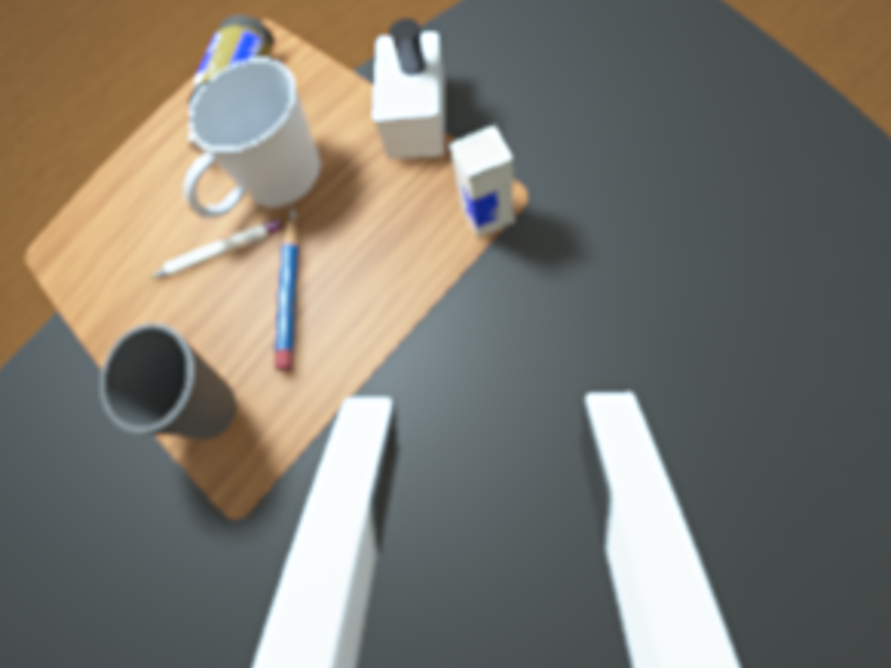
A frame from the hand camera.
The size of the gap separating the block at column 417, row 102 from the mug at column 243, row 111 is 56 millimeters.
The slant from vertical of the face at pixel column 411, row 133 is 0 deg.
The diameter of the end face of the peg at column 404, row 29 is 25 millimeters.
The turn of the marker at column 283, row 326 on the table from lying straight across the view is 88 deg.
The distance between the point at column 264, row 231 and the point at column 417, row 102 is 167 millimeters.
